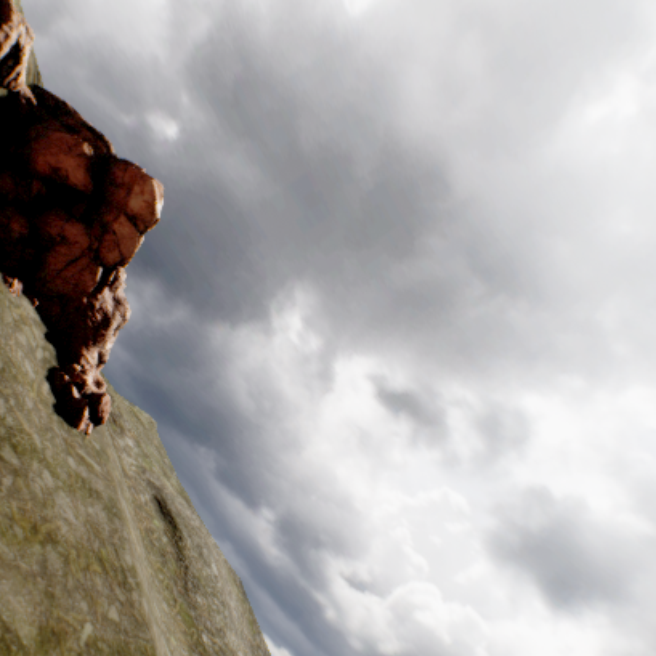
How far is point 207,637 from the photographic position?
1282 inches

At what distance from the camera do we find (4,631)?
429 inches

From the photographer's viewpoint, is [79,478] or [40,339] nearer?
[79,478]

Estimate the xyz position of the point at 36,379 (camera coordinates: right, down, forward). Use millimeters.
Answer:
(-11677, 2082, 19313)

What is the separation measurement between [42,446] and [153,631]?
807 cm

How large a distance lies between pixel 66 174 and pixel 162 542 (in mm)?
27583

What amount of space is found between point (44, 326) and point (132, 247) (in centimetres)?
552

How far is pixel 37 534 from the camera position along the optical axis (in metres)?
14.1

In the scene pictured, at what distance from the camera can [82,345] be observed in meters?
23.9

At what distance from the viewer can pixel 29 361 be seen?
63.6 feet

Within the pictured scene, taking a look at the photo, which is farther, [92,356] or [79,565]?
[92,356]

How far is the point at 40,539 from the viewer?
46.3 feet

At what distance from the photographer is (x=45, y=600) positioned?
12.9m

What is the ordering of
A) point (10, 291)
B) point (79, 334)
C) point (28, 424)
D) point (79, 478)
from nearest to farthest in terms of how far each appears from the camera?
point (28, 424) < point (79, 478) < point (10, 291) < point (79, 334)

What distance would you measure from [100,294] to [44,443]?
9.77 meters

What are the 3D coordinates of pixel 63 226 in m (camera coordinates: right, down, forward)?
(-11.78, -4.35, 22.35)

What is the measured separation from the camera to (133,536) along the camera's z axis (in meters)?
21.9

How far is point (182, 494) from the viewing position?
218 ft

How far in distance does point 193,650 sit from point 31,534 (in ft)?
71.0

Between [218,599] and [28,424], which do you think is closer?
[28,424]

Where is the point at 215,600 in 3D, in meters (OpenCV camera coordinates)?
(-9.57, 23.00, 39.98)

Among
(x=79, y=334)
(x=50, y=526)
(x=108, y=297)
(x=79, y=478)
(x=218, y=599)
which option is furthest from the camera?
(x=218, y=599)

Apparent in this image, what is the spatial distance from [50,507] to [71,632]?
4.06m
